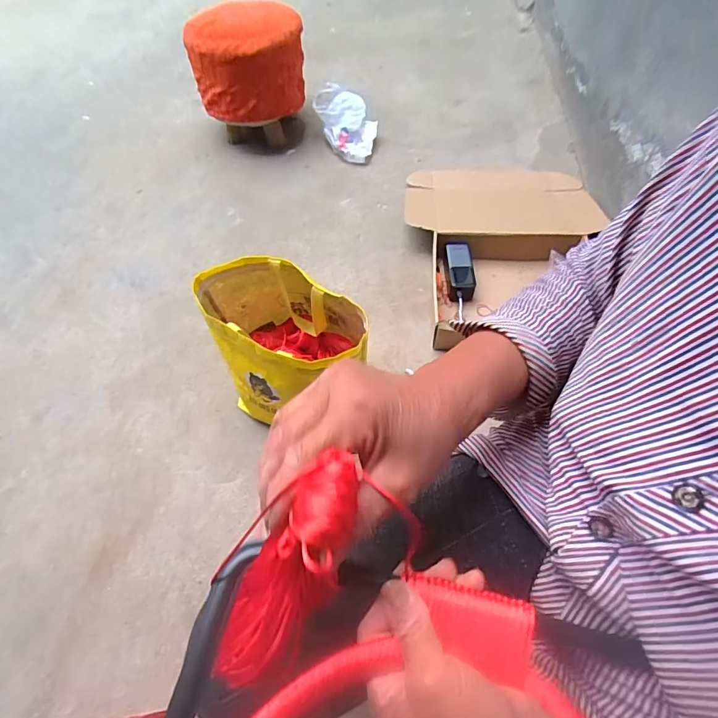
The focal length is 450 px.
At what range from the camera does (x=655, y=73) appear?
841 millimetres

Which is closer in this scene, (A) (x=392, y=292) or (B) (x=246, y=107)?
(A) (x=392, y=292)

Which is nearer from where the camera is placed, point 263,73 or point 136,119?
point 263,73

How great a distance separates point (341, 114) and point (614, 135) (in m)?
0.67

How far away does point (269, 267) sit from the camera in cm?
76.6

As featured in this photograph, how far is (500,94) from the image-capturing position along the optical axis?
4.376 feet

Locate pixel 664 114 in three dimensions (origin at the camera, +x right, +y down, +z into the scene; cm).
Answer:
(54.8, -43.8, 81.1)

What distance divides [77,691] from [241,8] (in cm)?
133.5

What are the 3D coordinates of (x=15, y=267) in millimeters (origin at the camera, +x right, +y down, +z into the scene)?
(-841, -225, 1108)

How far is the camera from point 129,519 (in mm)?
782

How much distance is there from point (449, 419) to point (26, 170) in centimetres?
153.6

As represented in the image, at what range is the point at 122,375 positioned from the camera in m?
0.92

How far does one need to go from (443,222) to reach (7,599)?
1.14 metres

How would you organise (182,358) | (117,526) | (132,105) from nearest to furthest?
(117,526), (182,358), (132,105)

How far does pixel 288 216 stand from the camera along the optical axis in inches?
44.95

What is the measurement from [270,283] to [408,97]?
89.1 centimetres

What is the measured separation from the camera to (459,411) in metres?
0.29

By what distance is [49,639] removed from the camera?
2.272ft

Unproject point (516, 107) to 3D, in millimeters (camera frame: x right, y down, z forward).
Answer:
(455, -723, 1302)

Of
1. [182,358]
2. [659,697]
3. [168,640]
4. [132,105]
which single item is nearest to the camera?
[659,697]

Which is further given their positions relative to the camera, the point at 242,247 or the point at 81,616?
the point at 242,247

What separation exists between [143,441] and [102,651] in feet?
1.10

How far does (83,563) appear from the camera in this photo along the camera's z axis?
74.6cm
